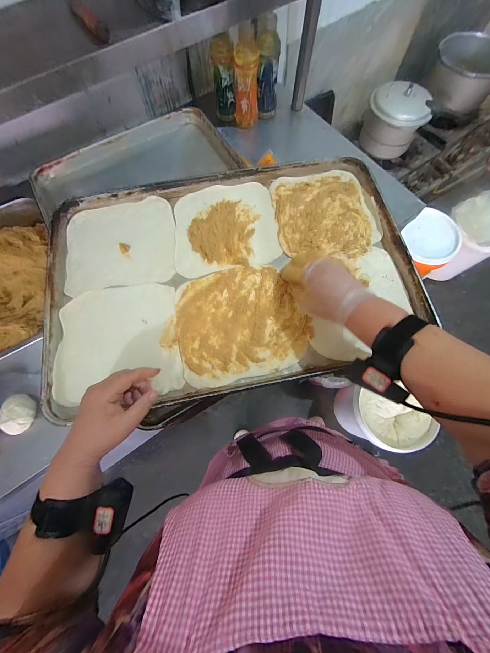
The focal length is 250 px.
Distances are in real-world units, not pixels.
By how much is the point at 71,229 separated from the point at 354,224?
0.528 m

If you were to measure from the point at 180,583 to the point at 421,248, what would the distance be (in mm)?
1468

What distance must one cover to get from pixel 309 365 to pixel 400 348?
14.1cm

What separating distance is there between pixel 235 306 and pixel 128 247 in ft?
0.754

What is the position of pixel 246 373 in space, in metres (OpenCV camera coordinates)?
(0.002, 0.072, 0.389)

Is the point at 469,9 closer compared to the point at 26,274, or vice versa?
the point at 26,274

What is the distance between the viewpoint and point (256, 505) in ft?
0.796

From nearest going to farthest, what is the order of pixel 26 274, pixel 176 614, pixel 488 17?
pixel 176 614 → pixel 26 274 → pixel 488 17

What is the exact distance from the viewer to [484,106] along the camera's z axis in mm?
1383

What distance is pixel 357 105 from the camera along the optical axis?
136.5cm

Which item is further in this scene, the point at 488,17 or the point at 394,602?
the point at 488,17

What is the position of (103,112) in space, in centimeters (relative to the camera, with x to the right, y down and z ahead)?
(-45.2, -68.3, 80.3)

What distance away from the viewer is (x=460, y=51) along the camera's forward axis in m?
1.223

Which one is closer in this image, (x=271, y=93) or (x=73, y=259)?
(x=73, y=259)

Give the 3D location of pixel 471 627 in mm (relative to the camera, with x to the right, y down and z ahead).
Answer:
(129, 172, 144)

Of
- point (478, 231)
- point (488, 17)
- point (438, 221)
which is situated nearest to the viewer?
point (478, 231)

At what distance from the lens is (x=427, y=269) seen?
1.229 metres

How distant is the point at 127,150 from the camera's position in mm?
571

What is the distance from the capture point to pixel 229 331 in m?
0.407

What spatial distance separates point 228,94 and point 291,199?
0.562 meters

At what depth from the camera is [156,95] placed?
2.752ft

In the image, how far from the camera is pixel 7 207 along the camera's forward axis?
0.555 metres

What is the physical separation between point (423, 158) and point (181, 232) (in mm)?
1521
